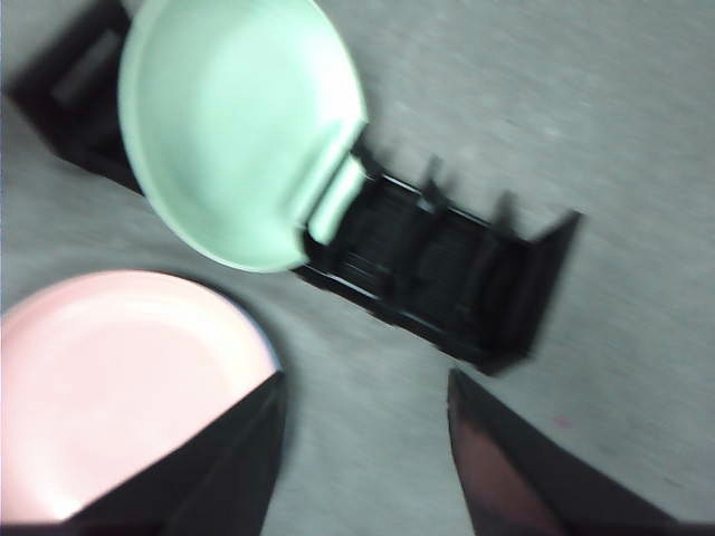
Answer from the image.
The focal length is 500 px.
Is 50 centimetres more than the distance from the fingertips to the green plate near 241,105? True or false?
True.
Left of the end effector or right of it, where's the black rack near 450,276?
Right.
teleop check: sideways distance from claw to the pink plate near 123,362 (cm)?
Left: 17.4 centimetres.
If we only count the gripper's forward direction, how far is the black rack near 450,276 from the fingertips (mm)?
276 millimetres.
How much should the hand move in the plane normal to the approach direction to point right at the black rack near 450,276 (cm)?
Right: 6.9 centimetres / down: 8.4 centimetres.
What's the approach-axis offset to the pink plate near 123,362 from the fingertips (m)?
0.208 metres.
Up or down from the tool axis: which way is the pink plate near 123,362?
Down.
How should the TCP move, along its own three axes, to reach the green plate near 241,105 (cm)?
Left: 8.9 centimetres / up: 4.9 centimetres / forward: 27.3 centimetres.
